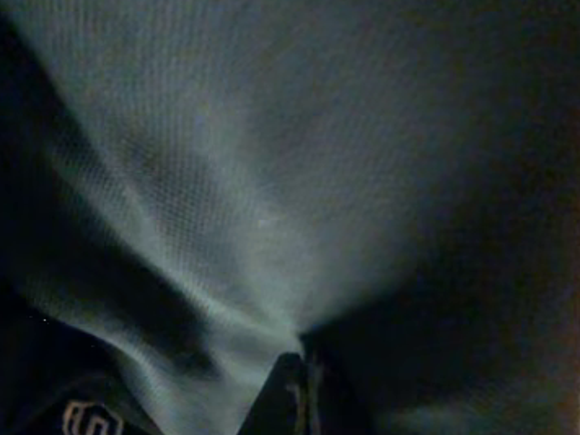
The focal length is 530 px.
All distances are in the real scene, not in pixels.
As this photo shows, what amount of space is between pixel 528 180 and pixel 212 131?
0.177 feet

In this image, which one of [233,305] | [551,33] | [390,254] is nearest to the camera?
[551,33]

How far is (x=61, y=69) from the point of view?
104 millimetres

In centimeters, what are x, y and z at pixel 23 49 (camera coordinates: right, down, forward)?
(-5.3, -3.4, 10.6)

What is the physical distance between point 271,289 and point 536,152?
58 millimetres

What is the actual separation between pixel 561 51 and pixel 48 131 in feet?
0.336

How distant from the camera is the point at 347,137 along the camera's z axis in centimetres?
8.5

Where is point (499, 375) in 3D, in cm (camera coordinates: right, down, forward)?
(4.0, 3.0, 10.0)

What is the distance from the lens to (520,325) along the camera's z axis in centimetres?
9.3

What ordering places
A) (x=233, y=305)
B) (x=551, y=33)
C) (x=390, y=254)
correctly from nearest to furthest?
(x=551, y=33) → (x=390, y=254) → (x=233, y=305)

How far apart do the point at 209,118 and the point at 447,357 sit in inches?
2.51

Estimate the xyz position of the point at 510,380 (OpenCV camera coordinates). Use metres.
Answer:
(0.042, 0.031, 0.100)

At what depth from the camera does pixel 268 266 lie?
108 mm

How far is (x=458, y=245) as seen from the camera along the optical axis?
0.089 metres

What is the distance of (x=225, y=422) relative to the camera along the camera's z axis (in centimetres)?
14.8

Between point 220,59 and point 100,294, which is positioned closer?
point 220,59

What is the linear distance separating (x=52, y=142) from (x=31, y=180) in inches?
0.58

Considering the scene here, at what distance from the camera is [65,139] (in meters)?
0.116

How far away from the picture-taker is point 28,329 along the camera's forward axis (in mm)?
152

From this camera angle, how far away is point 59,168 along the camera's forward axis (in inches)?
4.83

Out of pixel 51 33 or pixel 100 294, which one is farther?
pixel 100 294

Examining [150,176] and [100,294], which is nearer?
[150,176]
